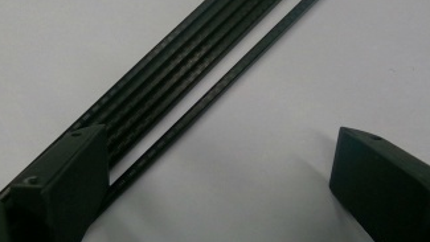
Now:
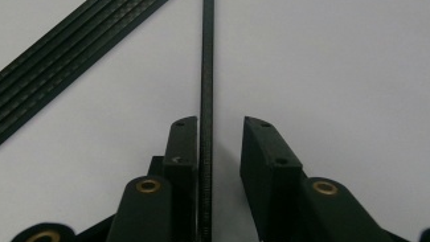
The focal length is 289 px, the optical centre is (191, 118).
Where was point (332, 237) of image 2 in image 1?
on the gripper
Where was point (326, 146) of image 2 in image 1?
out of view
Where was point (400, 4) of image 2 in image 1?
out of view
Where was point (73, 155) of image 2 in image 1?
[298, 63]
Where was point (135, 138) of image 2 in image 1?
[350, 50]
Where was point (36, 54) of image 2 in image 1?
out of view
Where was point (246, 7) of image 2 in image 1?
out of view
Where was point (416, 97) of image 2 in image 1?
out of view
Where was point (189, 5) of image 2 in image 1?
out of view
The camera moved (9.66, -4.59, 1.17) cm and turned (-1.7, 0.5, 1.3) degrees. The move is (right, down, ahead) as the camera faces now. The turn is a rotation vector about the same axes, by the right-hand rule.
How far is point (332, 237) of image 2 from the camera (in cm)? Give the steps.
In image 1: it moves with the camera, so can't triangulate
Depth ~ 5.1 cm
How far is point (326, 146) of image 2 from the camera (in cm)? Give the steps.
In image 1: out of view, so can't triangulate
Depth ~ 11.9 cm
